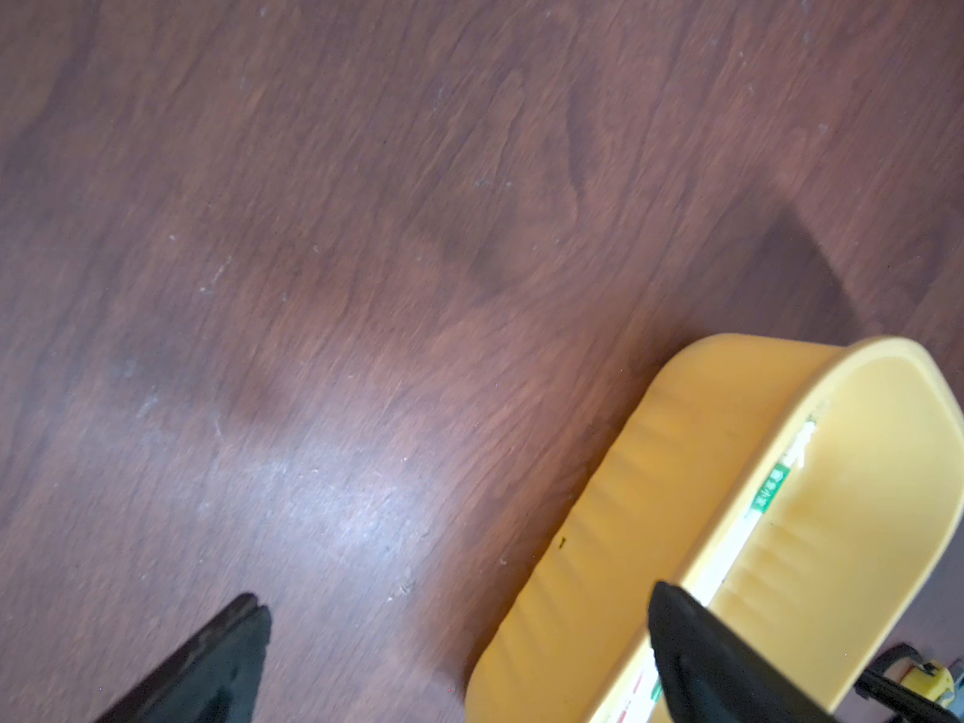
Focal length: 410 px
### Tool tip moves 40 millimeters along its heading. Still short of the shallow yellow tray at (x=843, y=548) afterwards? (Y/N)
Y

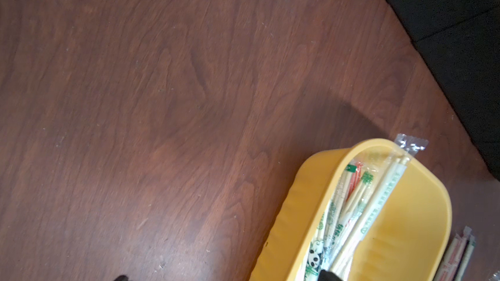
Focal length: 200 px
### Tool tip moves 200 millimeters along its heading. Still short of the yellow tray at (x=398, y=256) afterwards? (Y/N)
N

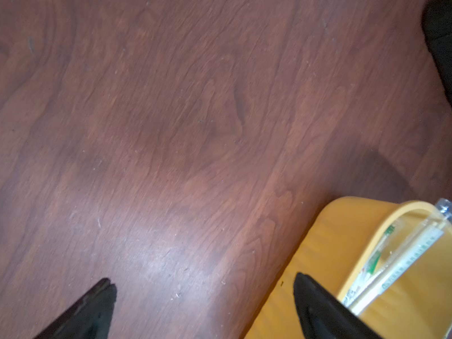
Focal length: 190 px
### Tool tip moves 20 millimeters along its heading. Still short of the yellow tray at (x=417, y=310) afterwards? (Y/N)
Y

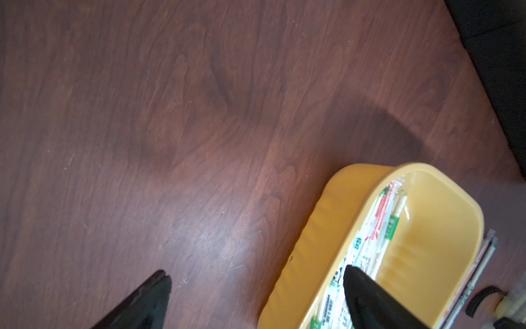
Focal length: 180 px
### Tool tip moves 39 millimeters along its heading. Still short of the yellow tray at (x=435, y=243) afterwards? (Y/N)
Y

